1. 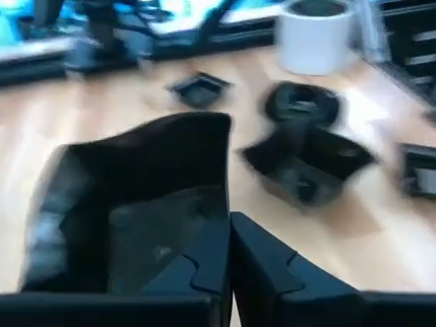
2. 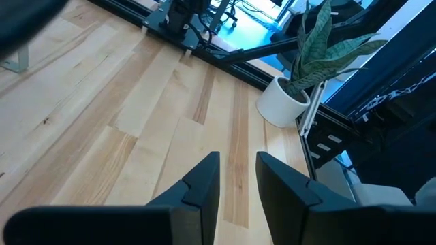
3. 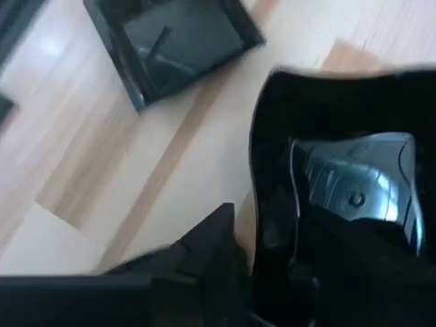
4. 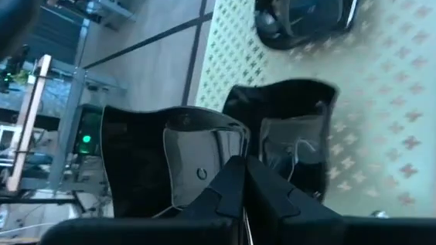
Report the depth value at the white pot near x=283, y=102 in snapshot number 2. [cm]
45.8 cm
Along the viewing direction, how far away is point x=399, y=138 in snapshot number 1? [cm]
34.2 cm
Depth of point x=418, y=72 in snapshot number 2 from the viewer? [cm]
200.9 cm
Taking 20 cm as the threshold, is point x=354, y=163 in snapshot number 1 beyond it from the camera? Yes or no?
yes
